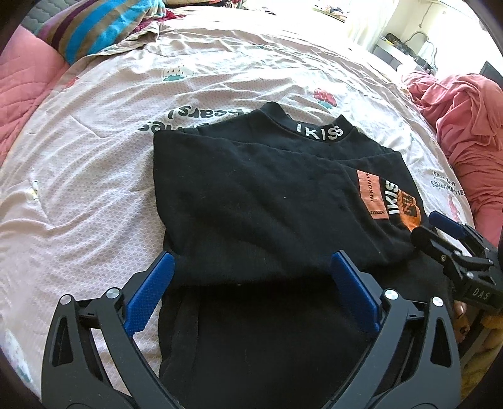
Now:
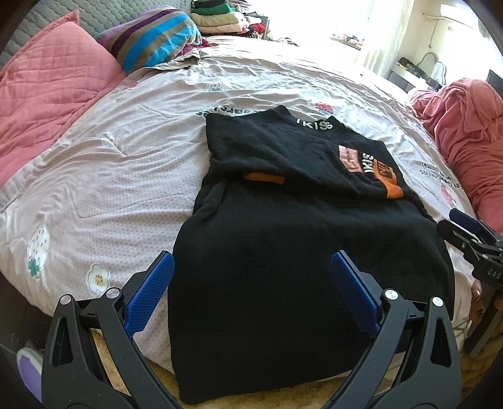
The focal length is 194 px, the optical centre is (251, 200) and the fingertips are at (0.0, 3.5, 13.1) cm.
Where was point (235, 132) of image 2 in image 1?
[200, 175]
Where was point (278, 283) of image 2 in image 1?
out of view
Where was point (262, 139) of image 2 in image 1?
[250, 189]
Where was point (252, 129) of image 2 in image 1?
[231, 162]
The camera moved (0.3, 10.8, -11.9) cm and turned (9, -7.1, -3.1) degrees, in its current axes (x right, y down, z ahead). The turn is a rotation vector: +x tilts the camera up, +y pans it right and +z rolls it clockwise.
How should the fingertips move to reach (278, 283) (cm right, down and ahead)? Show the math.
Same point in image 1: out of view, so can't triangulate
Depth by eye ≈ 16.2 cm
Right of the camera ≈ 2.5 cm
Down from the camera ≈ 7.5 cm
From the fingertips = (right, down, depth) − fingertips = (2.5, 7.5, 16.2) − (0.0, 3.5, 13.1) = (2.5, 4.0, 3.1) cm
Between the fingers? no
